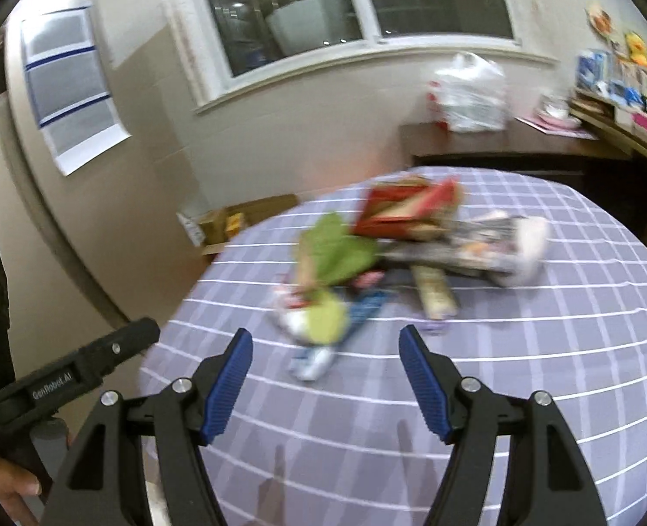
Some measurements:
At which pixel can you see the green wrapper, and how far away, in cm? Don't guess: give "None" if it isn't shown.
(339, 251), 22 cm
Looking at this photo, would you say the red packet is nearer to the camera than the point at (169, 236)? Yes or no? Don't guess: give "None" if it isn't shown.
Yes.
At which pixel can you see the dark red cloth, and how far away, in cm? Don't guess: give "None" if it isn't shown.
None
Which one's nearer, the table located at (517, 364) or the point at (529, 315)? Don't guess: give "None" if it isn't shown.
The table located at (517, 364).
